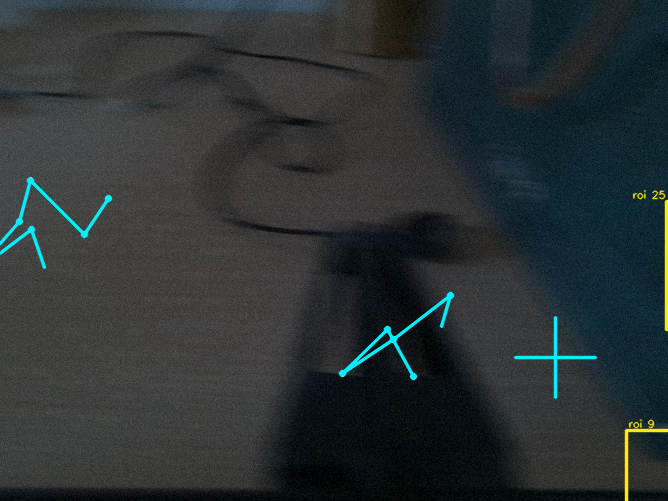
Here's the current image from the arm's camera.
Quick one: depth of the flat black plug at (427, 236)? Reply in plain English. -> Estimated at 29 cm.
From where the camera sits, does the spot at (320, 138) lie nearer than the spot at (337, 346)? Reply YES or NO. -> NO
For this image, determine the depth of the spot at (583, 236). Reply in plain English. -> Its depth is about 24 cm.
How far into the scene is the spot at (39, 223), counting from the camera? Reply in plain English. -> 32 cm or so.
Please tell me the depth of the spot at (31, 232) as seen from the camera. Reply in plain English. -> Its depth is about 31 cm.
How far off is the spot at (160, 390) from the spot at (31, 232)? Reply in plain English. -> roughly 17 cm
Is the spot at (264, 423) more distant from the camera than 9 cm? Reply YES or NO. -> YES
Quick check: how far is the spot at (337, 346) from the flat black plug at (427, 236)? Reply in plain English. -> My estimate is 9 cm.
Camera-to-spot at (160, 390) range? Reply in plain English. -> Somewhere near 24 cm.
